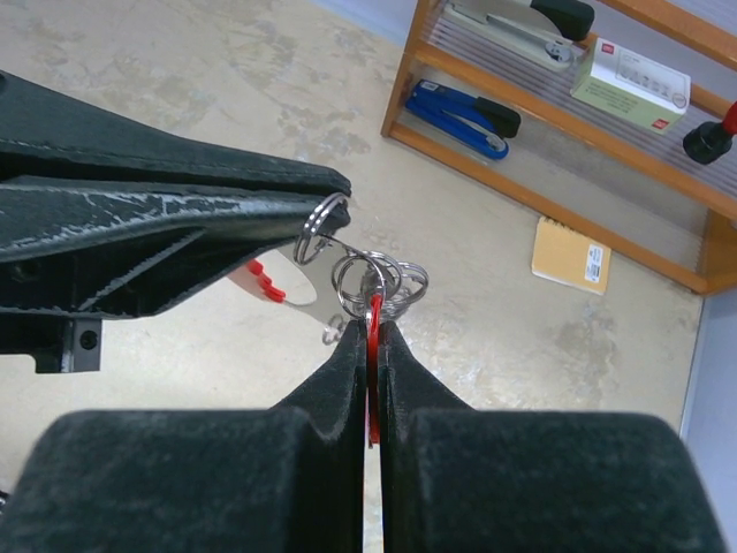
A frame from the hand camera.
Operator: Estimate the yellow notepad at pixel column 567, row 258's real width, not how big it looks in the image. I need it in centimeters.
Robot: 10.4cm.
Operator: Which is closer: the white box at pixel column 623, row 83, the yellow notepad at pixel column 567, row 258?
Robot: The white box.
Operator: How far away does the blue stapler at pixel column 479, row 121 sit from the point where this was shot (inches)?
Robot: 23.1in.
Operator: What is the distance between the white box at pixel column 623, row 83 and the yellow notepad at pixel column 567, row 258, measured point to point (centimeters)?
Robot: 21.9cm.
